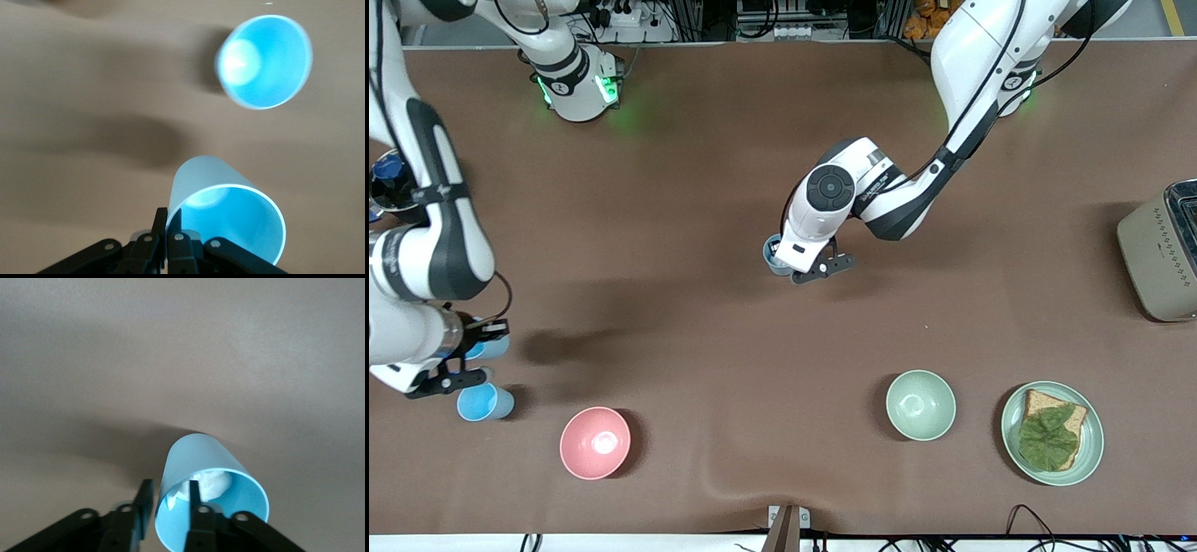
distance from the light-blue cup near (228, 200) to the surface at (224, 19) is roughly 202 millimeters
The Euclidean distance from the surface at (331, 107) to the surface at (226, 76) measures 153 millimeters.
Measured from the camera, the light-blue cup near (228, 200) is 210 millimeters away.
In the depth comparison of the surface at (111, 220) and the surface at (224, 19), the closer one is the surface at (224, 19).
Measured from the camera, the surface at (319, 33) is 264 millimeters away.
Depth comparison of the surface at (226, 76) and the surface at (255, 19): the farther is the surface at (226, 76).
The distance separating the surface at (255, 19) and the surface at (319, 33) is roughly 116 millimeters.
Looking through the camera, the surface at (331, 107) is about 296 millimeters away.
